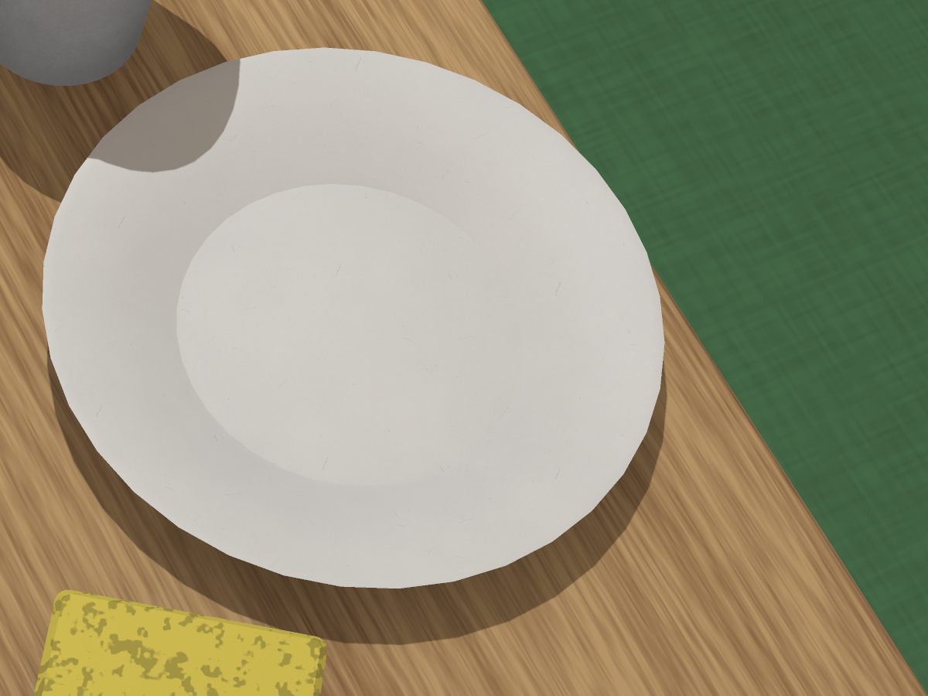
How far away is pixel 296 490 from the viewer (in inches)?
28.96

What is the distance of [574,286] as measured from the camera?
2.561ft

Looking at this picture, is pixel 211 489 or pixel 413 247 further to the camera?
pixel 413 247

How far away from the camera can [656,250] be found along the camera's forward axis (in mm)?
1744

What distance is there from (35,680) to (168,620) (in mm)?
41

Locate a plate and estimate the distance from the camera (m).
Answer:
(353,318), 0.770 m

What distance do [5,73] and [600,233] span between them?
7.06 inches

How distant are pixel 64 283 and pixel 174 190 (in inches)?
1.91

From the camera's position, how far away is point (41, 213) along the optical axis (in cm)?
77.3

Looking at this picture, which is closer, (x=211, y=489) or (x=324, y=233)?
(x=211, y=489)

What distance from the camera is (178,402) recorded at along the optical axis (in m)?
0.74

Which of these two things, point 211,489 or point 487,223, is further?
point 487,223

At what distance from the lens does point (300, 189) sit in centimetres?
78.9

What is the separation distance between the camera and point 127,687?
0.68 m

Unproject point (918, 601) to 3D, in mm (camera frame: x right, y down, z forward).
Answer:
(275, 153, 1650)

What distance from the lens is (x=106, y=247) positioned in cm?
75.5

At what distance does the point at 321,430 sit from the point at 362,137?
96mm

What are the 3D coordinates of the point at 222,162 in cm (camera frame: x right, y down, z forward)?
(-6.9, -5.3, 78.1)
